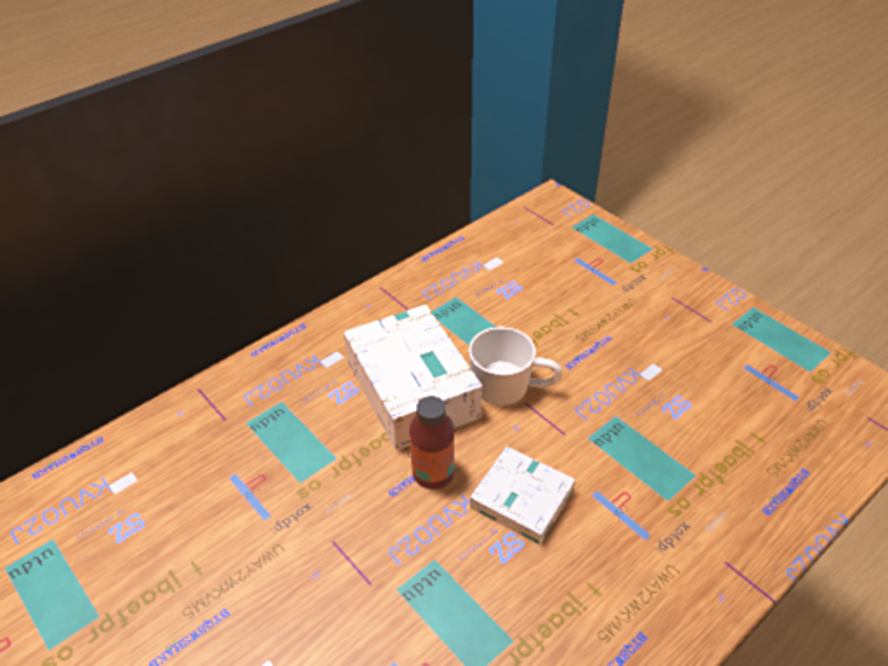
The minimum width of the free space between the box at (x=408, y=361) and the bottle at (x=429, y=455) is 2.1 cm.
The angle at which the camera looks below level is 45 deg.
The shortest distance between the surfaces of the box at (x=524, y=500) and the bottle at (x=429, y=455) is 3.5 cm.
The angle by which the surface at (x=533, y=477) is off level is 0 deg.
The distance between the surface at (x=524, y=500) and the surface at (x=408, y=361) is 21.2 cm.
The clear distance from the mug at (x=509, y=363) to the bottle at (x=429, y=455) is 8.9 cm.
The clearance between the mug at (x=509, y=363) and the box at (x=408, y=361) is 0.7 cm.
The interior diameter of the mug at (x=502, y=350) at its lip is 7.3 cm.
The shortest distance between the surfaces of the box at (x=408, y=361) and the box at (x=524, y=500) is 6.4 cm.
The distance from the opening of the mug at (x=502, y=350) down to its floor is 5.4 cm.
